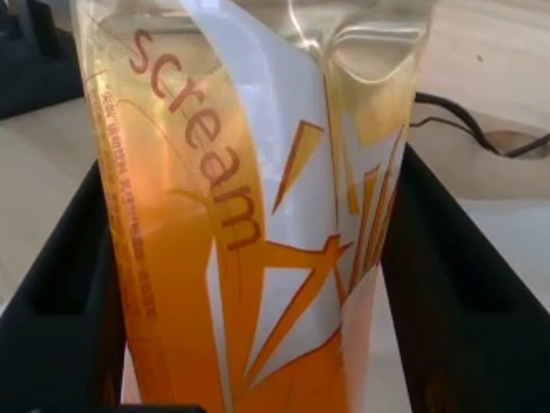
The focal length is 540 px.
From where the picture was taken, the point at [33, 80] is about 0.458 m away.
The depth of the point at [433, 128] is 0.393 m.
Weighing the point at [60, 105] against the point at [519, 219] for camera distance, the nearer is the point at [519, 219].
